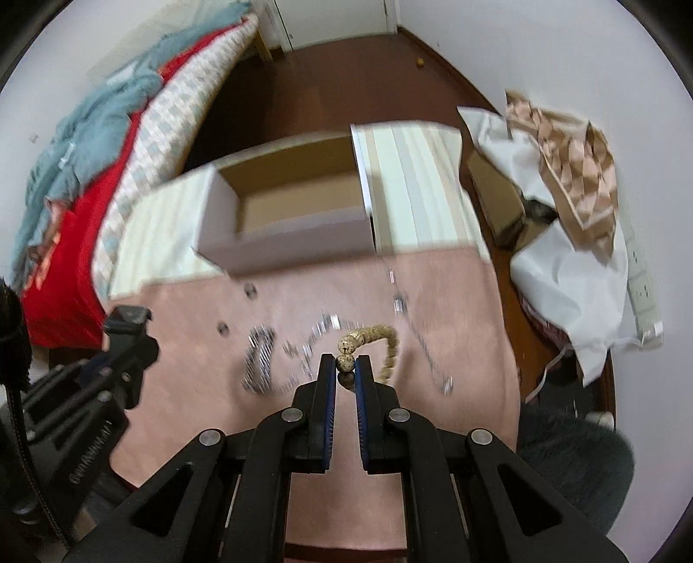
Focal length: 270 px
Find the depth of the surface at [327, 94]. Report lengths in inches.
42.4 inches from the camera.
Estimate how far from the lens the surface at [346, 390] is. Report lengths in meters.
It's 0.243 meters away.
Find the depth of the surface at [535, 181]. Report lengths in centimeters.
About 53.2 centimeters.
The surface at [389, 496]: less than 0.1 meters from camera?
No.
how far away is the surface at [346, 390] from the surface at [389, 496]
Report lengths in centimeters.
~12.0 centimeters
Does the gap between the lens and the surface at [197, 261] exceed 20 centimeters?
Yes.
